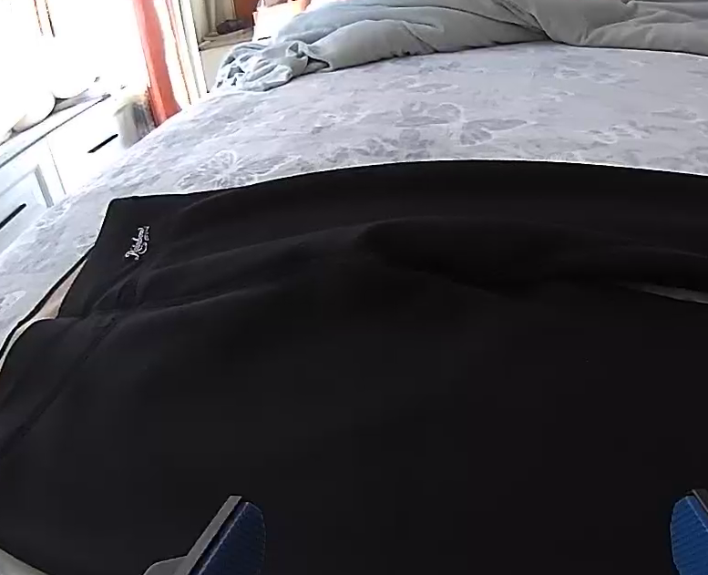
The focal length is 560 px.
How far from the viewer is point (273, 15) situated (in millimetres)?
1728

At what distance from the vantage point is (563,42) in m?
0.983

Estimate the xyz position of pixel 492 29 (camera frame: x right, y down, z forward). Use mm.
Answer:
(239, -495, 973)

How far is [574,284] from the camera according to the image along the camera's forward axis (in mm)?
305

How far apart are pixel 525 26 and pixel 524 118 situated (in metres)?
0.511

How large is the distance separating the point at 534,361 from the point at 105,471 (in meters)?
0.215

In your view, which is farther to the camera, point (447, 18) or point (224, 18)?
point (224, 18)

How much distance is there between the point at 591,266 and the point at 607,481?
5.67 inches

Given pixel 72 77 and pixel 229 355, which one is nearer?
pixel 229 355

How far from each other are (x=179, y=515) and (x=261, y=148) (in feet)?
1.574

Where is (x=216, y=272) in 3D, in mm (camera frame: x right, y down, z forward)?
(-89, -11, 358)

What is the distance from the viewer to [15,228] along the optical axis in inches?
54.88

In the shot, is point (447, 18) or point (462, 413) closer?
point (462, 413)

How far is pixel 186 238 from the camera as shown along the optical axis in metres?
0.425

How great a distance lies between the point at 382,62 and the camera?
943 millimetres

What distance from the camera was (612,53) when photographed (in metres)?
0.902

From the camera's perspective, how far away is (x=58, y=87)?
1.577 metres
